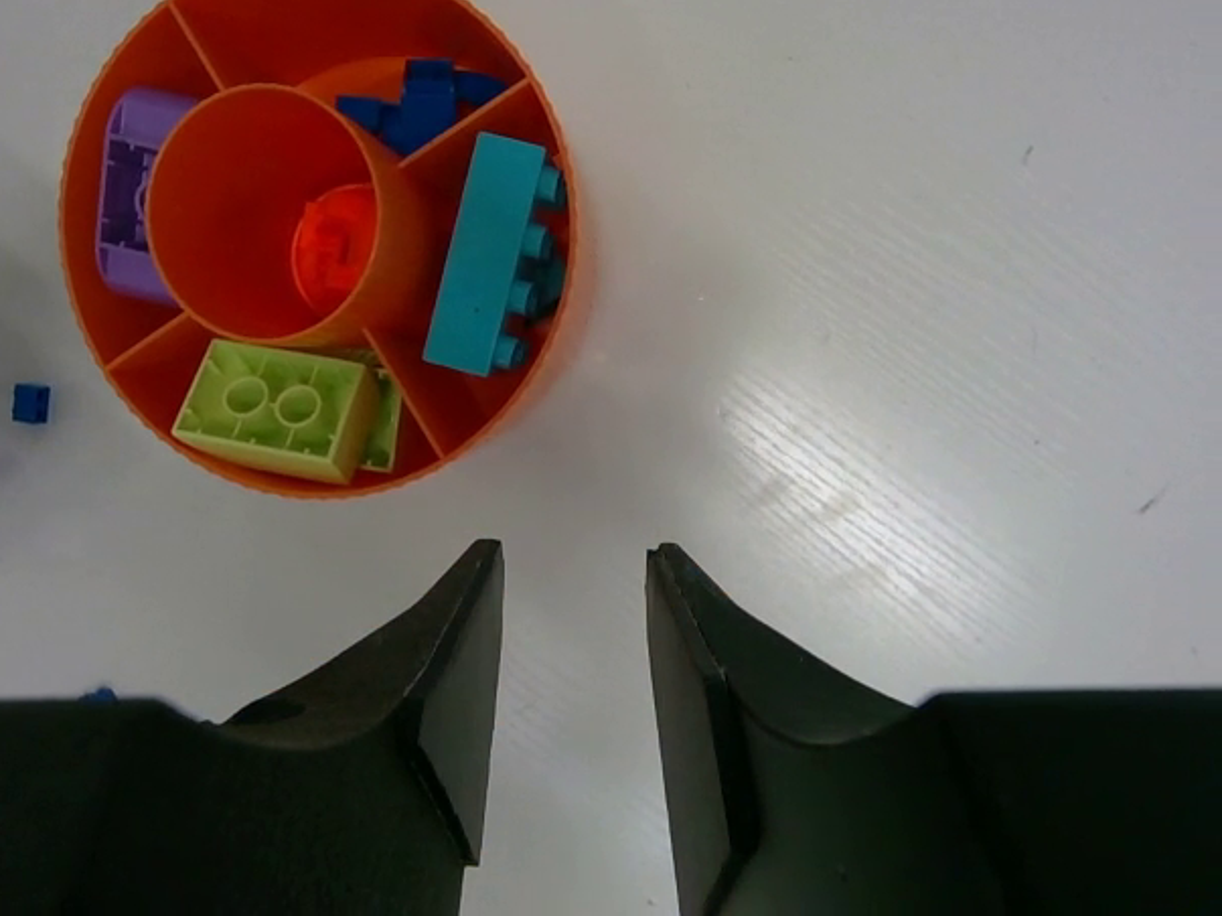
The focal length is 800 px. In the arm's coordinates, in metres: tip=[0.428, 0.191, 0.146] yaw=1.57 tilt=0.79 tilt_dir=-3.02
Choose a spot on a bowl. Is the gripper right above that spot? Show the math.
Bowl: pixel (292, 27)
Going straight down, the gripper lands at: (630, 466)
Gap right in the image ≈ -0.101 m
Gap up in the image ≈ 0.145 m
Image right, in the arm's axes = (cos(yaw), sin(yaw)) = (cos(1.57), sin(1.57)) = (0.001, 1.000)
Image up, in the arm's axes = (-sin(yaw), cos(yaw)) = (-1.000, 0.001)
Move = gap right × image right + gap up × image up = -0.101 × (0.001, 1.000) + 0.145 × (-1.000, 0.001) = (-0.145, -0.101) m
New position = tip + move = (0.428, 0.191) + (-0.145, -0.101) = (0.283, 0.090) m
Distance to move = √((-0.145)² + (-0.101)²) = 0.177 m
Lined up (within 0.02 m)? 0.177 ≥ 0.02, so no
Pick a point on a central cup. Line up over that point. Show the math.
Central cup: pixel (232, 169)
Going straight down, the gripper lands at: (630, 466)
Gap right in the image ≈ -0.104 m
Gap up in the image ≈ 0.093 m
Image right, in the arm's axes = (cos(yaw), sin(yaw)) = (cos(1.57), sin(1.57)) = (0.001, 1.000)
Image up, in the arm's axes = (-sin(yaw), cos(yaw)) = (-1.000, 0.001)
Move = gap right × image right + gap up × image up = -0.104 × (0.001, 1.000) + 0.093 × (-1.000, 0.001) = (-0.093, -0.104) m
New position = tip + move = (0.428, 0.191) + (-0.093, -0.104) = (0.335, 0.087) m
Distance to move = √((-0.093)² + (-0.104)²) = 0.140 m
Lined up before the move (within 0.02 m)? 0.140 ≥ 0.02, so no
